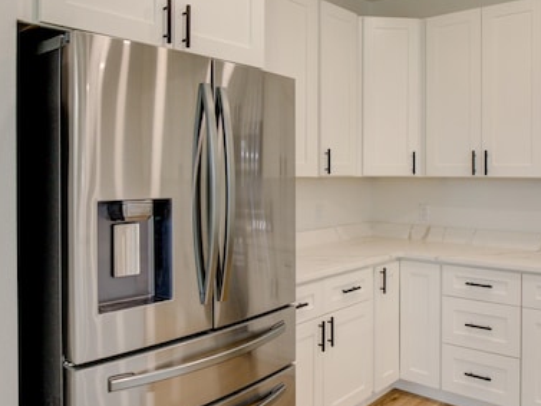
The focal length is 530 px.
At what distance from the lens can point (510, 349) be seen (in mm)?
2757

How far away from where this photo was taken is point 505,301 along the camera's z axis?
275cm

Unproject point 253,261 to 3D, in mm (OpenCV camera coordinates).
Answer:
(-57, 206, 1891)

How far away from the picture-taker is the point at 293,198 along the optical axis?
2.08 metres

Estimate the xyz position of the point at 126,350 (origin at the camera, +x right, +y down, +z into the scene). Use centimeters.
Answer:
(-40, 41, 155)

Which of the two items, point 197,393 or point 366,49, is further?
point 366,49

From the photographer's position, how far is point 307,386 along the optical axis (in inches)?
100

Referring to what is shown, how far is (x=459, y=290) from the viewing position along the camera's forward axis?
2909mm

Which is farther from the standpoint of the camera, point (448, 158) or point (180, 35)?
point (448, 158)

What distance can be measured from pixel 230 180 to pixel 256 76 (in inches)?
15.8

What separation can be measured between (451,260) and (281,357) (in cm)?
132

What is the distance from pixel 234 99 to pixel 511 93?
1.93m

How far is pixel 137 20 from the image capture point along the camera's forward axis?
5.74 ft

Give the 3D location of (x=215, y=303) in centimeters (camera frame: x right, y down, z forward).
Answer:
(-17, 33, 176)

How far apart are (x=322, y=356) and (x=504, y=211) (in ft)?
5.21

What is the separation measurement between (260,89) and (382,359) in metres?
1.85

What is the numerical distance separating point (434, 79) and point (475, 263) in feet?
3.94

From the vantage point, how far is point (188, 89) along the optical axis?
5.40 ft

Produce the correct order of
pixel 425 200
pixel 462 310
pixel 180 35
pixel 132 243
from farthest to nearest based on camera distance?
pixel 425 200, pixel 462 310, pixel 180 35, pixel 132 243

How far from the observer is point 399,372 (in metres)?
3.16

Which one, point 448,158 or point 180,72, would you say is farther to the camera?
point 448,158

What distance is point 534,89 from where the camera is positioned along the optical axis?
285cm

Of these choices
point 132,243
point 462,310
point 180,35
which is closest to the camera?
point 132,243
